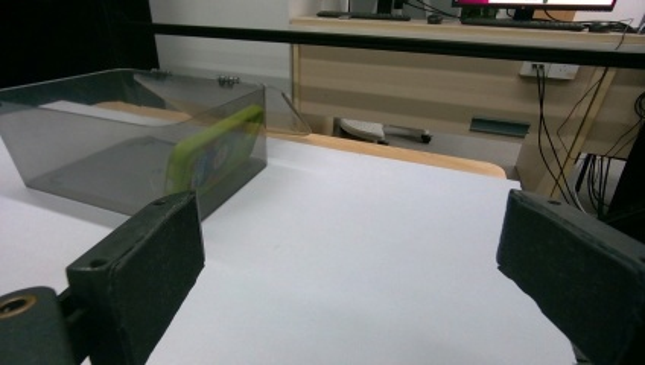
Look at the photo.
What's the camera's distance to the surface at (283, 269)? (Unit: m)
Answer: 0.256
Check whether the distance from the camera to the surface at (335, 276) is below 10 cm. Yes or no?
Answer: No.
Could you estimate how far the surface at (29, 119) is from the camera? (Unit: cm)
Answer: 29.7
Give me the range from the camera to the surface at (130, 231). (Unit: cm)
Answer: 7.0
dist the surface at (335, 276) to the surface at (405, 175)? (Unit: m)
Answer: 0.195
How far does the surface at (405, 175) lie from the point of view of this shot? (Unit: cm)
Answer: 40.5
